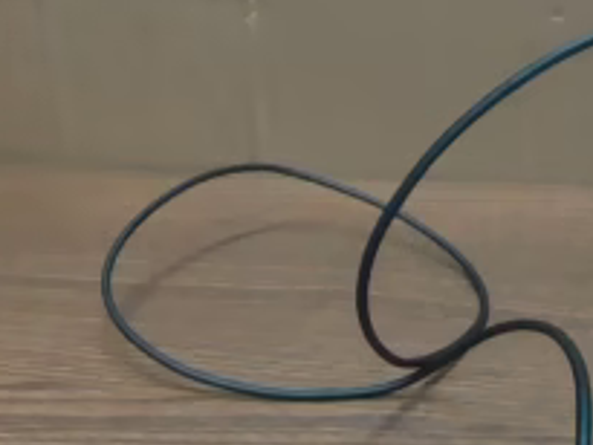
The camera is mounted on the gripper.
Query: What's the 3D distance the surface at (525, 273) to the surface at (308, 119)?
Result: 19.2 cm
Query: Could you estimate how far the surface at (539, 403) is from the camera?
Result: 40.7 cm
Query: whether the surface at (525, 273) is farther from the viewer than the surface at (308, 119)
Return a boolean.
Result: false
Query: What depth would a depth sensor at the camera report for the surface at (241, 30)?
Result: 61.0 cm
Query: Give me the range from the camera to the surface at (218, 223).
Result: 57.9 cm
